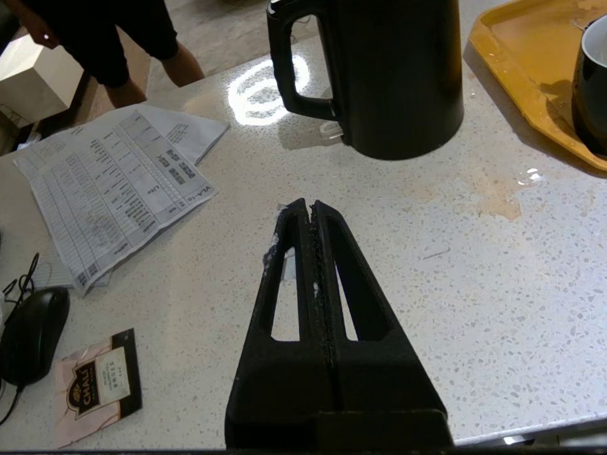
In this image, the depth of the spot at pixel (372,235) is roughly 0.417 m.
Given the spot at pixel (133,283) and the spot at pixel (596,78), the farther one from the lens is the spot at pixel (133,283).
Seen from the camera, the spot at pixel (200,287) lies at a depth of 0.433 m.
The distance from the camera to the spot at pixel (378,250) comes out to 0.404 m.
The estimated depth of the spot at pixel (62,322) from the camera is 0.457 m.
